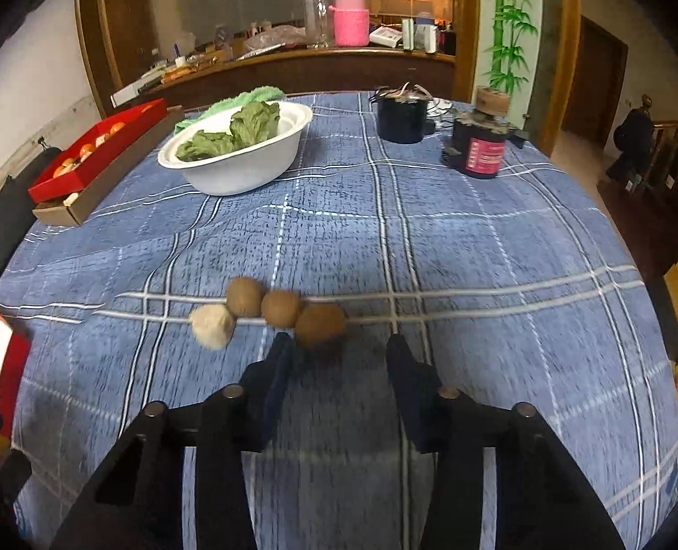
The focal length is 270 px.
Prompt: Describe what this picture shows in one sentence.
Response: A black two-fingered gripper reaches over a blue cloth toward a few small round brownish objects, with a white bowl of leafy greens farther back.

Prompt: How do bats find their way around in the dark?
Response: Many bats make high-pitched sounds and listen for the echoes that bounce back.

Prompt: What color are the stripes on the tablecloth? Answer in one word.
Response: White

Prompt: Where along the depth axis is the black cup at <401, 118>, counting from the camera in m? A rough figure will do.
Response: 0.25 metres.

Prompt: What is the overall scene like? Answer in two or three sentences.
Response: This is an indoor room with a table covered in a blue striped cloth, seen from behind a black gripper. On the table are some small round brown objects, a pale lump, a white bowl of greens, a red tray and some dark containers. Behind the table is a wooden-edged shelf or counter cluttered with small items, including something pink.

